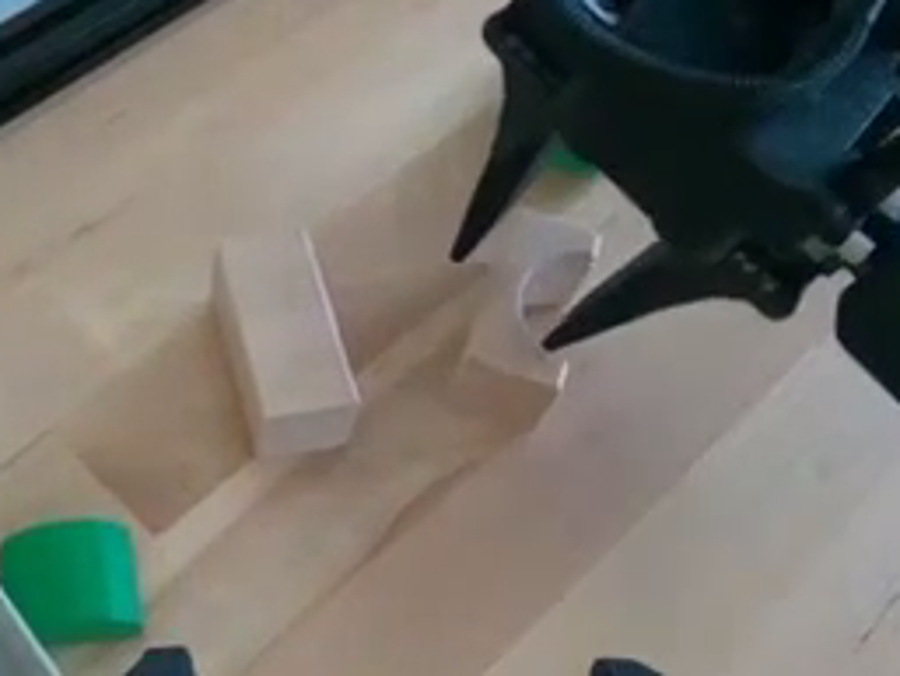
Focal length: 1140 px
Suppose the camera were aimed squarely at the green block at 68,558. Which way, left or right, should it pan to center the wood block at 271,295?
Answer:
Right
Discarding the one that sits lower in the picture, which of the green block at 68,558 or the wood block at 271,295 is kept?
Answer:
The wood block
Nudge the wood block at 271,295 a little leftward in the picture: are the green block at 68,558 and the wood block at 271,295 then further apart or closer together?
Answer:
Closer together
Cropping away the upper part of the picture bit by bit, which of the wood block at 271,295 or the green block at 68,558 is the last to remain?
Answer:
The green block
